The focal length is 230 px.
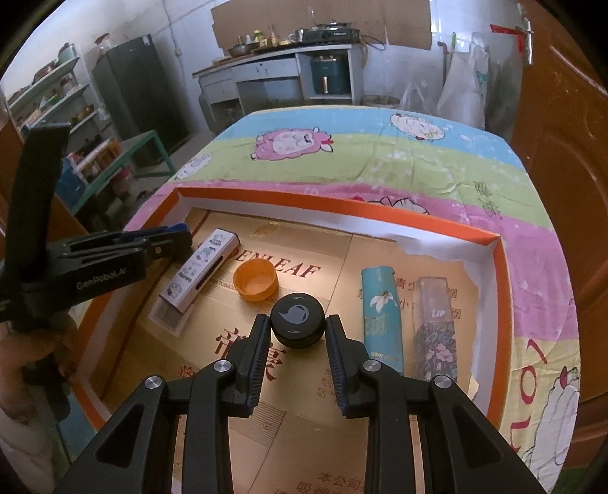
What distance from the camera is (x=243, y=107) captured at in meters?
1.462

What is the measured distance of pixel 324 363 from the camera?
125 mm

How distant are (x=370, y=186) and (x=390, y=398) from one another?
0.648ft

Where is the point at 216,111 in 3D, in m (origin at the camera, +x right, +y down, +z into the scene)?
(-0.695, -1.231, 1.573)

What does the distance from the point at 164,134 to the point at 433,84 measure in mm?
2559

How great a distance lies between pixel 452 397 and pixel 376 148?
27.6cm

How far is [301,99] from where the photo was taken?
1.462 metres

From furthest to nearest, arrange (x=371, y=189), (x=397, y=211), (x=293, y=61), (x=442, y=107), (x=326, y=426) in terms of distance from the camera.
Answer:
(x=293, y=61) → (x=442, y=107) → (x=371, y=189) → (x=397, y=211) → (x=326, y=426)

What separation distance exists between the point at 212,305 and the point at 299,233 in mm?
88

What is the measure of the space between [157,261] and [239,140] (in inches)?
9.77

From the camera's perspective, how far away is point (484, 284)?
0.125 metres

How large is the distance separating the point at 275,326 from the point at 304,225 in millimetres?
98

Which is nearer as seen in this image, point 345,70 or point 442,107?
point 442,107

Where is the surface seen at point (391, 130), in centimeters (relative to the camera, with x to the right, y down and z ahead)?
(13.3, -18.8, 28.5)

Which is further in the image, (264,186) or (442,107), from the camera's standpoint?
(442,107)

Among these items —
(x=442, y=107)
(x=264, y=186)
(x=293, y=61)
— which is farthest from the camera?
(x=293, y=61)

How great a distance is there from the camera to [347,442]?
0.097 metres

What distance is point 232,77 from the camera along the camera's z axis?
1.231 metres

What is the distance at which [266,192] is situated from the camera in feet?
0.593

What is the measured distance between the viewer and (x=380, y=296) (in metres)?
0.132

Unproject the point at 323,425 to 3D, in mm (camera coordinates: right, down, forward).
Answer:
(13, 90, 105)

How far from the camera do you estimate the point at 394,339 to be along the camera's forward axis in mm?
114

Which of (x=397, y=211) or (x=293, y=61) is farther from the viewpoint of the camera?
(x=293, y=61)
